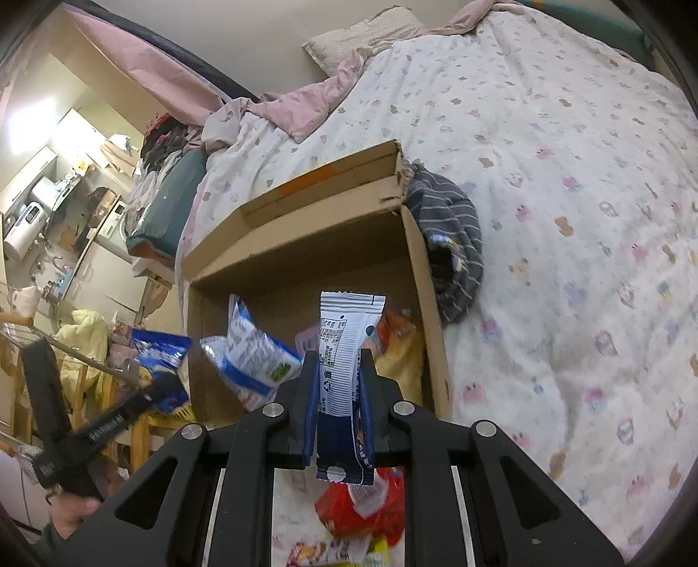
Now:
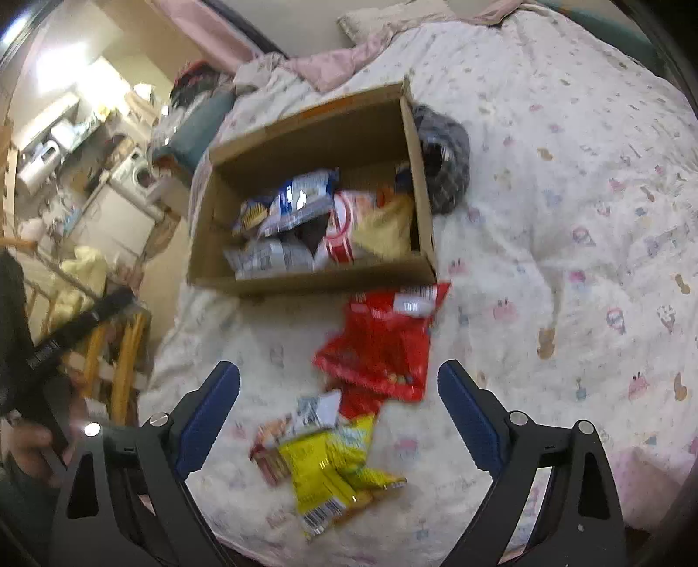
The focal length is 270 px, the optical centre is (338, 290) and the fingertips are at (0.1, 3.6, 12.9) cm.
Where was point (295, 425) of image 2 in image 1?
[328, 556]
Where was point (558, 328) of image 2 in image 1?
[570, 453]
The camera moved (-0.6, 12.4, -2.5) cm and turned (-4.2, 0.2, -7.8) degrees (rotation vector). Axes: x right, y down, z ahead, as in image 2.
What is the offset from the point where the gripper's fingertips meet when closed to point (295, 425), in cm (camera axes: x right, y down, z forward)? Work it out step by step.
Same point in image 1: (328, 556)
Lens distortion: too large to triangulate
Depth ≈ 20.7 cm
Right of the camera ≈ -3.7 cm
Down from the camera ≈ 11.5 cm
Offset = (right, down, depth) - fingertips = (-3.7, 11.5, 20.7) - (0.1, 3.6, 12.9) = (-3.8, 7.9, 7.8) cm
Between the fingers? no
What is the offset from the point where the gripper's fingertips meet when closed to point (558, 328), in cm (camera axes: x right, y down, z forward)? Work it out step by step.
Same point in image 1: (570, 453)
Lens distortion: too large to triangulate
Depth ≈ 17.2 cm
Right of the camera ≈ 18.9 cm
Down from the camera ≈ 3.3 cm
Offset = (right, down, depth) - fingertips = (18.9, 3.3, 17.2) - (0.1, 3.6, 12.9) = (18.8, -0.3, 4.3) cm
Between the fingers? no
